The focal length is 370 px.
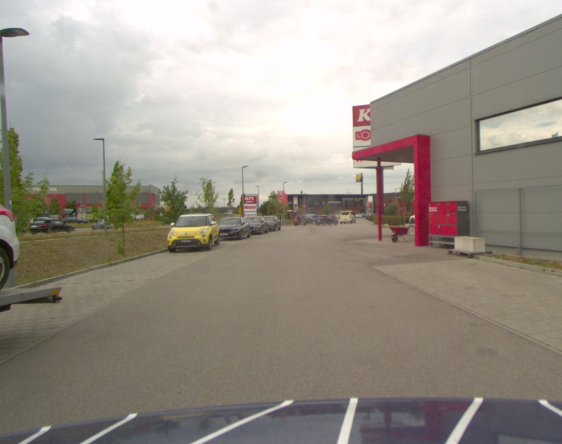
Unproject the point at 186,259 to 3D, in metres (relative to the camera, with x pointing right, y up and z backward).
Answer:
(-3.42, -1.44, -15.32)

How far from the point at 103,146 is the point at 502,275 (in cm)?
2908

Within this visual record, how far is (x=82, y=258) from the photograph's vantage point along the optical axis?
24.0 metres

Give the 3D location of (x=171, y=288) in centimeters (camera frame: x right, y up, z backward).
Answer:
(-241, -153, -930)

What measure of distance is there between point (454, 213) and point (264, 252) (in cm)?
786

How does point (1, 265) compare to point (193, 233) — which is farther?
point (193, 233)

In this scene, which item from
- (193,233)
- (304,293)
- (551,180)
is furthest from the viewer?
(193,233)

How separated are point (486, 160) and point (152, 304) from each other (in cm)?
1027

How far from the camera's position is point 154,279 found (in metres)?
11.0

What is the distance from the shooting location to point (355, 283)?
8194 millimetres

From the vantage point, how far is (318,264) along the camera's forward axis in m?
11.5

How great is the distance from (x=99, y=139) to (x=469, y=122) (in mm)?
26600

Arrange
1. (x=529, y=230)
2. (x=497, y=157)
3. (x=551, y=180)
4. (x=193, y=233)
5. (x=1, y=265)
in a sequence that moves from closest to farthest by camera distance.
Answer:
1. (x=1, y=265)
2. (x=551, y=180)
3. (x=529, y=230)
4. (x=497, y=157)
5. (x=193, y=233)

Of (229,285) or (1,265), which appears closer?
(1,265)

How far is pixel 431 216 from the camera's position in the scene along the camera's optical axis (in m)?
12.6

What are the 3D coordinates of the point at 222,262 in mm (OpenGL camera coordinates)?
(-1843, -1396, -13480)

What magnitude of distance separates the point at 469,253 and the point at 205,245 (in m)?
11.2

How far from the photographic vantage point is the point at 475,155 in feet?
37.3

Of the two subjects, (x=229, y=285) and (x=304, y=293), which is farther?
(x=229, y=285)

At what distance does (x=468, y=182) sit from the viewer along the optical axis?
38.2ft

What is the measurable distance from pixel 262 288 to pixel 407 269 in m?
3.85

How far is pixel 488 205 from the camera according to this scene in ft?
35.8

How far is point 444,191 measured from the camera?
1273cm
